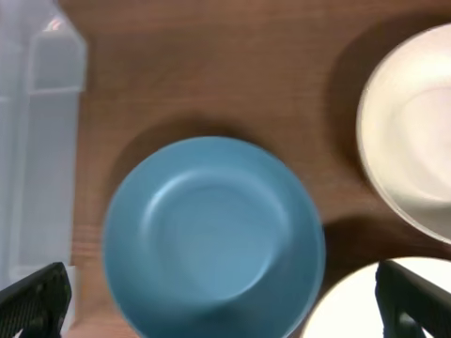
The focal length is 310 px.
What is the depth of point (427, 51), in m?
0.292
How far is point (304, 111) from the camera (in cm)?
33.0
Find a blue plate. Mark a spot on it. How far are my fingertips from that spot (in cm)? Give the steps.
Where the fingertips would meet: at (214, 279), depth: about 9.5 cm
Blue plate: at (214, 238), depth: about 32.2 cm
Forward = object depth - fingertip depth = 32.2 - 9.5 = 22.7 cm
Right of the fingertips: about 0.0 cm
Down from the fingertips: about 4.0 cm
Straight-line distance = sqrt(forward^2 + right^2 + down^2) = sqrt(22.7^2 + 0.0^2 + 4.0^2) = 23.0 cm
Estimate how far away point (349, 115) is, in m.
0.323
